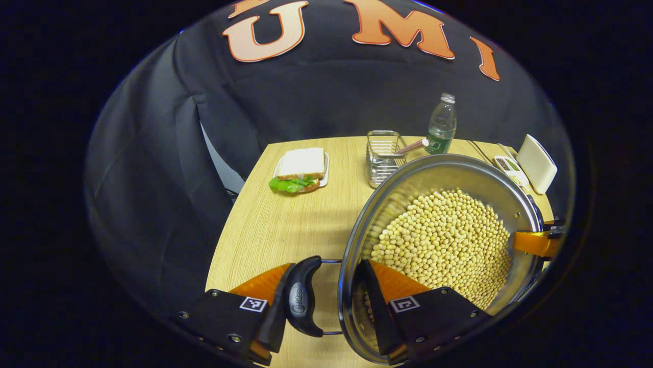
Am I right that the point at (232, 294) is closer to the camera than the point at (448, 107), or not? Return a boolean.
True
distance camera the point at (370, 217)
That's 13.5 cm.
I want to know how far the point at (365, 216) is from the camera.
The camera is 13.1 cm from the point at (365, 216).
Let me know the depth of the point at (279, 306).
I'd say 6.9 cm.
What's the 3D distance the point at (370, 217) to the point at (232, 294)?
Straight line: 12.6 cm.
